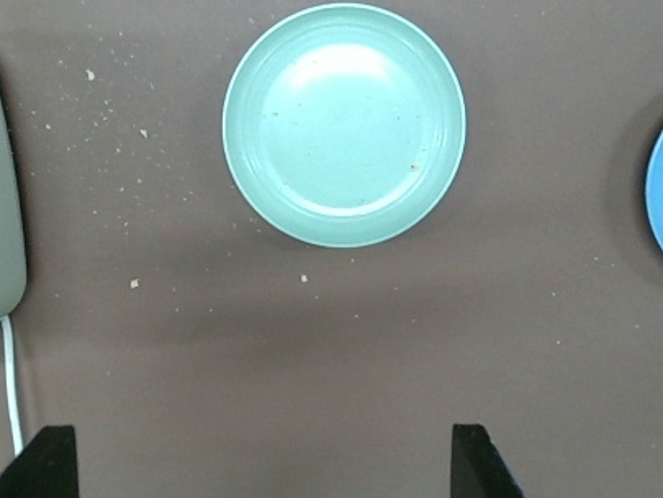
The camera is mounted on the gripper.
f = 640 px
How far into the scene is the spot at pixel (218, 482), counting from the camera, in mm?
Estimated at 610 millimeters.
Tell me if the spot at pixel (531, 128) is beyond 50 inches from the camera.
no
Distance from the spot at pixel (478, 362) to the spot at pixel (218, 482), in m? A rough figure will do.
roughly 0.27 meters
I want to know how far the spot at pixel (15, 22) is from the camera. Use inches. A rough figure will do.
About 20 inches from the camera.
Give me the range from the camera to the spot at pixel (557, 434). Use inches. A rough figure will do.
Estimated at 24 inches.
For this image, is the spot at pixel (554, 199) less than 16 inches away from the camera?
no
